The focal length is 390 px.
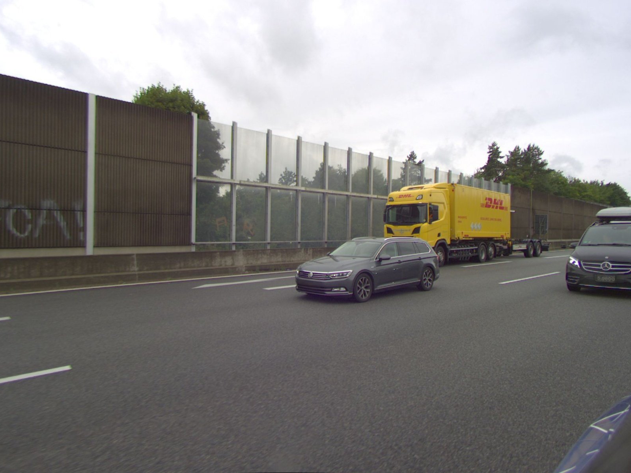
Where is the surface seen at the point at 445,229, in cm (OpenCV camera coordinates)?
(615, -34, 1913)

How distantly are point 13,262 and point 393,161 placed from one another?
2125 cm

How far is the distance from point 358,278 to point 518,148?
8080cm

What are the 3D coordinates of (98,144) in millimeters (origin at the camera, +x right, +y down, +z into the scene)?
(-7724, -3140, 13368)

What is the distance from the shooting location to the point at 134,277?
12.8 meters

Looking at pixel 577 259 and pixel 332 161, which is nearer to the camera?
pixel 577 259

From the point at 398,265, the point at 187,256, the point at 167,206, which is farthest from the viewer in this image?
the point at 167,206

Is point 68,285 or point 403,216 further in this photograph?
point 403,216

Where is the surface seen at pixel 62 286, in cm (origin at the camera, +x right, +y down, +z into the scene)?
(-762, 145, 1129)

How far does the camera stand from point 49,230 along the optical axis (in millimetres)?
12387

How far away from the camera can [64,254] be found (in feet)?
41.9

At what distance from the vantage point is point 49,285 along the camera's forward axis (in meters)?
11.1

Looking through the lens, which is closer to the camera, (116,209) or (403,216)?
(116,209)

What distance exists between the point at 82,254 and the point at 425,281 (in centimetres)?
1138

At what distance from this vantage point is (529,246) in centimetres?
2754

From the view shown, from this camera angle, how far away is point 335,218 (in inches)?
1992

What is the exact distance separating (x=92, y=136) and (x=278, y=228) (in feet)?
124

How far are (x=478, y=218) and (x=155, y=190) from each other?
16466 mm

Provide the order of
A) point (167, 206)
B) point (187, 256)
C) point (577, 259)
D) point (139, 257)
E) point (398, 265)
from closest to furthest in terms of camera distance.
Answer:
point (398, 265) → point (577, 259) → point (139, 257) → point (187, 256) → point (167, 206)

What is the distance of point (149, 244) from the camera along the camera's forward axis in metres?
14.8

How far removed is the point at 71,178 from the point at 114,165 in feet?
4.92

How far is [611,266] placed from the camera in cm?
998

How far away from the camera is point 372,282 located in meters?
9.20
